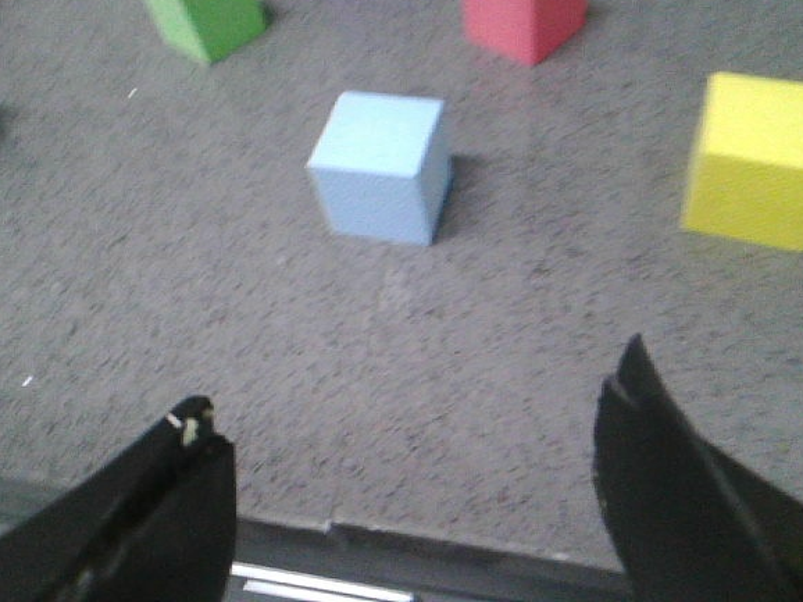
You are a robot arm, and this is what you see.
If the two vertical halves of the frame changed places, would the yellow cube at x=767, y=153 be found to the right of the centre line? No
Which half of the photo should I crop off to keep the yellow cube at x=767, y=153, right or left? Left
